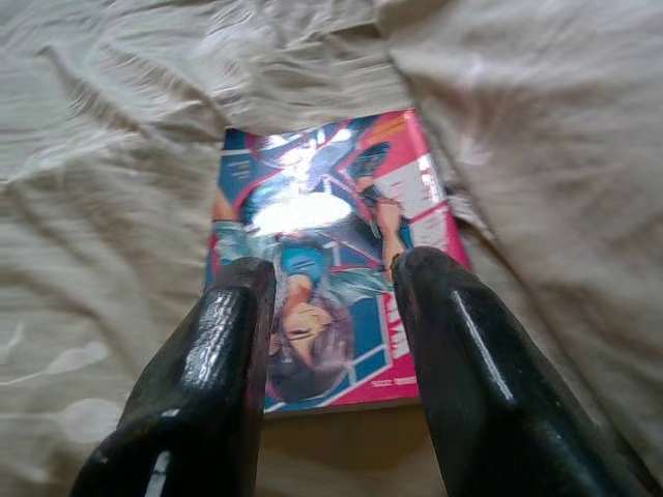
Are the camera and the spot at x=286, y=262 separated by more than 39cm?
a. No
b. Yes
a
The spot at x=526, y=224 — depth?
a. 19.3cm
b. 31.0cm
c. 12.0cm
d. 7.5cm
a
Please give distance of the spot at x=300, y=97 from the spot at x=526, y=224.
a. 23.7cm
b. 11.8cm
a
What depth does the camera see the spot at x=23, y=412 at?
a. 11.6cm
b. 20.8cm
b
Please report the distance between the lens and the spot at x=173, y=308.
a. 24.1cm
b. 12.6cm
a
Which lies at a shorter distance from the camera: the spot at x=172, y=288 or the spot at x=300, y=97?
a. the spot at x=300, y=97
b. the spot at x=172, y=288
b
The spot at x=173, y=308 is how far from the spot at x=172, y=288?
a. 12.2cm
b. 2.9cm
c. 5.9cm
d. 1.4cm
d
